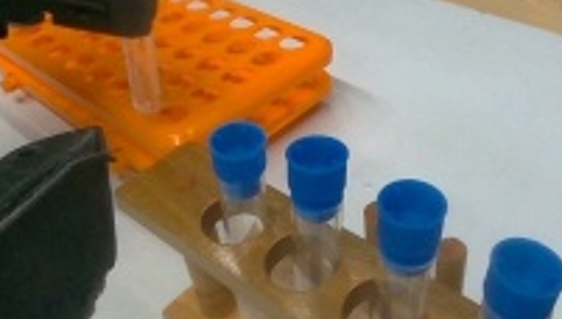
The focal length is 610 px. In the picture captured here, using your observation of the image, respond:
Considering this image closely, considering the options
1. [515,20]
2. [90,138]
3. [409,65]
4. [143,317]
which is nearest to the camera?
[90,138]

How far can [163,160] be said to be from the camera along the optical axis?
230mm

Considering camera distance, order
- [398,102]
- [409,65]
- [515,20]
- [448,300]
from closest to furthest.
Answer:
[448,300]
[398,102]
[409,65]
[515,20]

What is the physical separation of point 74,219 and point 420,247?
84mm

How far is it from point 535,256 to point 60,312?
0.321 feet

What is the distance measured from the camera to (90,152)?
82mm

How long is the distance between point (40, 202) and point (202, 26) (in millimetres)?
331

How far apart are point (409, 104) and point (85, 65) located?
197 mm

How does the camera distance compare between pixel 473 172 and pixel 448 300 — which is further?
pixel 473 172

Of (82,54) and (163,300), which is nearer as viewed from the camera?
(163,300)

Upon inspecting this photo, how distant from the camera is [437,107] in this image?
37.1cm

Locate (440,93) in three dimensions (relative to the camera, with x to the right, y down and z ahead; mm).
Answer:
(103, -42, 381)

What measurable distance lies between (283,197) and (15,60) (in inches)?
10.68

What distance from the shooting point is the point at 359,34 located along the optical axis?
450 mm

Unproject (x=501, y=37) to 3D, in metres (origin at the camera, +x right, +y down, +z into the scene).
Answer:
(0.161, -0.089, 0.424)

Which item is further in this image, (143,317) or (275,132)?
(275,132)

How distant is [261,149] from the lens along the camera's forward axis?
0.563 ft

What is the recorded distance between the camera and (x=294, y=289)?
0.184 meters

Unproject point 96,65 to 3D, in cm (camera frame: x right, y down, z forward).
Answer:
(-10.7, -5.5, 36.6)

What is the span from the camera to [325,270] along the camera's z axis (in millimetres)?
176

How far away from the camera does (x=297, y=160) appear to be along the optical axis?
0.163 metres

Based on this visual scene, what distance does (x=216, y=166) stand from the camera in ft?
0.572

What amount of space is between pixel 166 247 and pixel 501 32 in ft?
0.925
